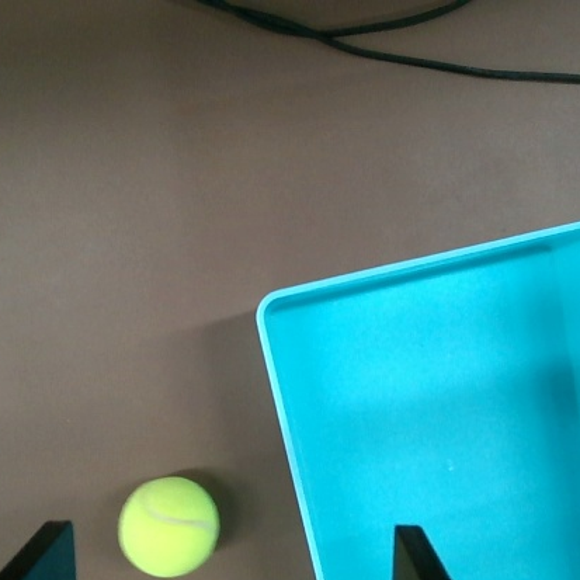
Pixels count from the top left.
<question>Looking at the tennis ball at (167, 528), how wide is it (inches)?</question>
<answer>About 2.7 in, judging by the image.</answer>
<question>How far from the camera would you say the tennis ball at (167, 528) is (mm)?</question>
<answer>363 mm or so.</answer>
